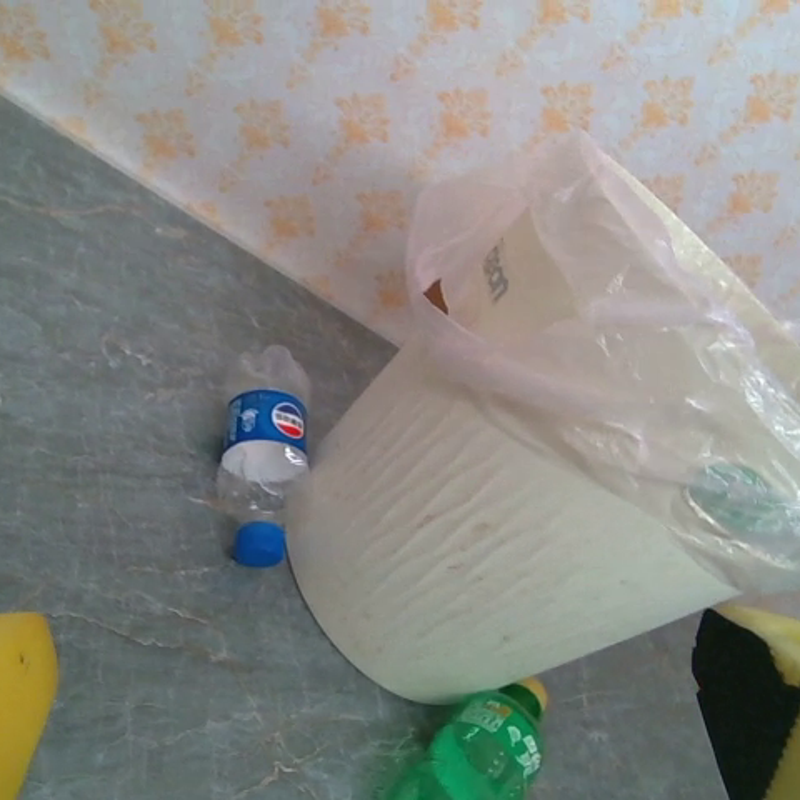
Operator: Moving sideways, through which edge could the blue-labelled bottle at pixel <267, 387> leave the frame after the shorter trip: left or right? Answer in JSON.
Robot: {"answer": "left"}
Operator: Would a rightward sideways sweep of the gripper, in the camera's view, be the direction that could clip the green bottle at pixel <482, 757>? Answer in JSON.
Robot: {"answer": "yes"}
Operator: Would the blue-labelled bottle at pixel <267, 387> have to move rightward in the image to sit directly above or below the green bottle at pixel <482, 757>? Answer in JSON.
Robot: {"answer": "yes"}
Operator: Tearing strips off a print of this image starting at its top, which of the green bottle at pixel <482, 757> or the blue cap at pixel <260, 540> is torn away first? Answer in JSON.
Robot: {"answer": "the blue cap"}
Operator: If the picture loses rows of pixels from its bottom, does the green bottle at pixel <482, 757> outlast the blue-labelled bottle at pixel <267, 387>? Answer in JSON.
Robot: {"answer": "no"}
